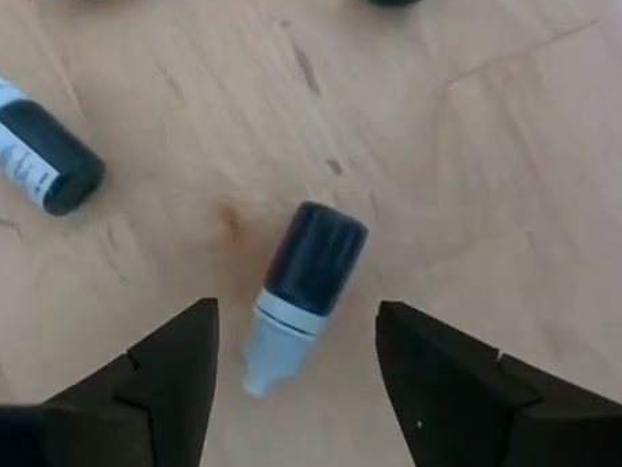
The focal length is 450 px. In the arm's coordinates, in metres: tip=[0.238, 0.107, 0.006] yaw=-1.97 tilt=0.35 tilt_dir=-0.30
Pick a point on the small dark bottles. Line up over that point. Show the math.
Small dark bottles: pixel (307, 284)
Going straight down, the gripper lands at: (295, 314)
Gap right in the image ≈ 0.002 m
Gap up in the image ≈ 0.007 m
Image right, in the arm's axes = (cos(yaw), sin(yaw)) = (cos(-1.97), sin(-1.97)) = (-0.389, -0.921)
Image up, in the arm's axes = (-sin(yaw), cos(yaw)) = (0.921, -0.389)
Move = gap right × image right + gap up × image up = 0.002 × (-0.389, -0.921) + 0.007 × (0.921, -0.389) = (0.006, -0.005) m
New position = tip + move = (0.238, 0.107) + (0.006, -0.005) = (0.244, 0.102) m
Length of the move = √(0.006² + (-0.005)²) = 0.008 m
Lined up before moving (within 0.02 m)? 0.008 < 0.02, so yes
